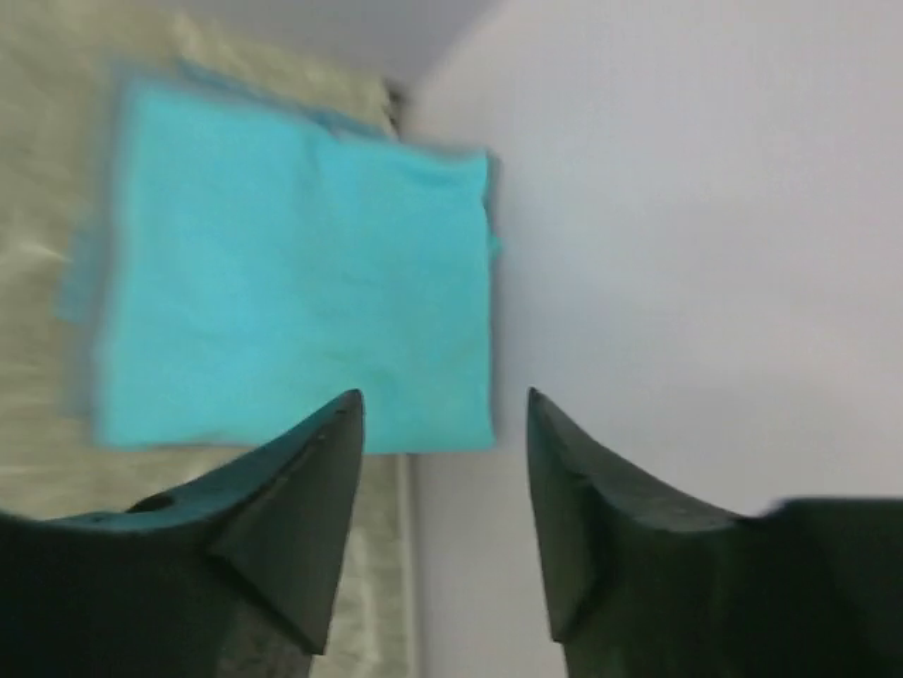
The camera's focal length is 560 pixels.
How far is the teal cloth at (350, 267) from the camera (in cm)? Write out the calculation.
Physical size ≈ 22.7 cm
Edge pixels: (116, 262), (489, 270)
Size in the image = sqrt((489 - 116)^2 + (270 - 262)^2) = 373 px
Depth = focal length * physical size / size in the image = 560 * 22.7 / 373 = 34.1 cm
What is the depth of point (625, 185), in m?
0.323
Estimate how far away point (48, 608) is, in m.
0.042
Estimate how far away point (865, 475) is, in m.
0.220
